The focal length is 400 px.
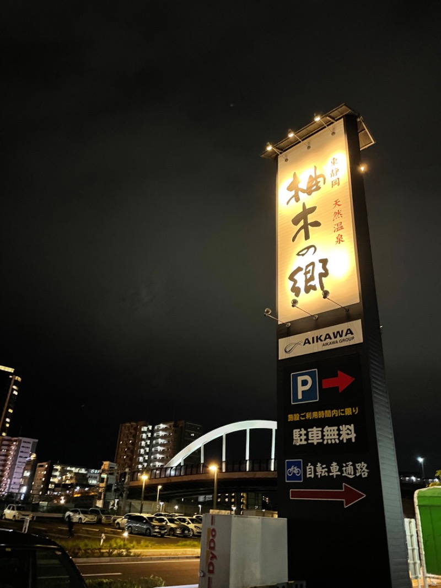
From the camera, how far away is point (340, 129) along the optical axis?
14.6 meters

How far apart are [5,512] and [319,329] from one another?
42.9m

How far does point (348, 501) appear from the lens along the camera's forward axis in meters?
9.50

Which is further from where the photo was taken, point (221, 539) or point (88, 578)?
point (88, 578)

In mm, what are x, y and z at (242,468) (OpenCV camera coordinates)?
(3681, 28763, 66000)

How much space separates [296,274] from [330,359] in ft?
10.7

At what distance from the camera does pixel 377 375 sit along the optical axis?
10.6 metres

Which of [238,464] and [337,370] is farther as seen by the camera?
[238,464]

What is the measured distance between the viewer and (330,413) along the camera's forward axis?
34.4 ft

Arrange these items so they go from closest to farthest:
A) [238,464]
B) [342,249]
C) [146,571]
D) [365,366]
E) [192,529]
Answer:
[365,366], [342,249], [146,571], [192,529], [238,464]

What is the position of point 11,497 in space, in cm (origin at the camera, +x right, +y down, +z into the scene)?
(-3893, 3780, 7450)

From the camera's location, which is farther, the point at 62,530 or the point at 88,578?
the point at 62,530

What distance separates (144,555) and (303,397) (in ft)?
43.0

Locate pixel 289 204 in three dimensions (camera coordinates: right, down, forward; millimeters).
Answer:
(2527, -3272, 14625)

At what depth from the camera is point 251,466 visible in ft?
215

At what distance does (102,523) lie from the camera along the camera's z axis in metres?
44.3

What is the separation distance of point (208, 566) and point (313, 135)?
14.3 m

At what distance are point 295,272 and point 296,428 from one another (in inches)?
195

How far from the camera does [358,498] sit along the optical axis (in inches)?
368

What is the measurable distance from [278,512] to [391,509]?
9.61 feet

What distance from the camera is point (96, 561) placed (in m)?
15.9

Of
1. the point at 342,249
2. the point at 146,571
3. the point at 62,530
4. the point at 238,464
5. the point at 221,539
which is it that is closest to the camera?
the point at 221,539

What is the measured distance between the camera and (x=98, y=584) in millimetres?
10516
